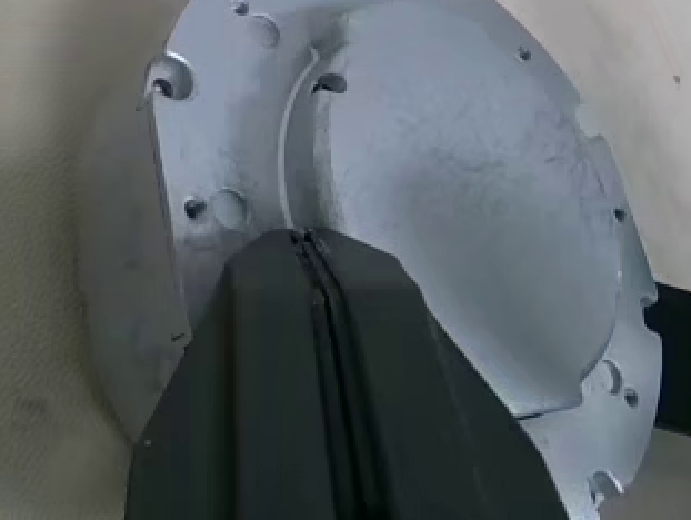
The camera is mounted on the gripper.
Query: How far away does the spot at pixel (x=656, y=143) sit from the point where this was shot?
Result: Looks like 25 centimetres.
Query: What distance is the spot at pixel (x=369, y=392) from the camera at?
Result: 7 centimetres from the camera.
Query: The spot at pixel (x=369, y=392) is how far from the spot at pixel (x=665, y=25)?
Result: I'd say 24 centimetres.
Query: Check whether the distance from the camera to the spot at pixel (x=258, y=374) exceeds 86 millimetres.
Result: nope
